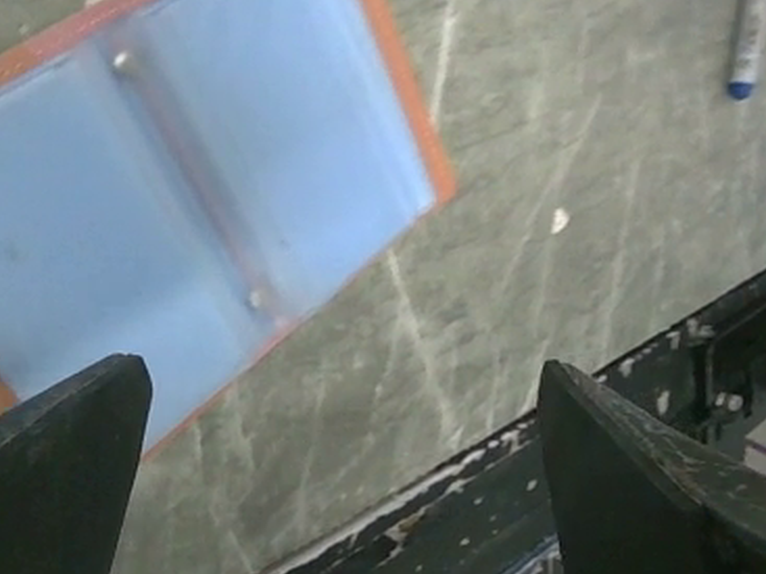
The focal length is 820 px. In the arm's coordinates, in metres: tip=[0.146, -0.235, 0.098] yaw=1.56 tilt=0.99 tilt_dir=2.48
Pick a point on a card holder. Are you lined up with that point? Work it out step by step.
Card holder: at (155, 184)
Where the gripper would land, going straight down: (164, 318)
Offset right in the picture: about 0.000 m
Offset up in the picture: about 0.034 m
Picture right, in the arm's axes = (cos(yaw), sin(yaw)) = (cos(1.56), sin(1.56)) = (0.011, 1.000)
Picture up, in the arm's axes = (-sin(yaw), cos(yaw)) = (-1.000, 0.011)
Move = offset right * picture right + offset up * picture up = 0.000 * (0.011, 1.000) + 0.034 * (-1.000, 0.011) = (-0.034, 0.000) m
Target = tip + move = (0.146, -0.235) + (-0.034, 0.000) = (0.112, -0.235) m
Distance to move = sqrt((-0.034)^2 + 0.000^2) = 0.034 m
Lined up (within 0.02 m)? 0.034 >= 0.02, so no
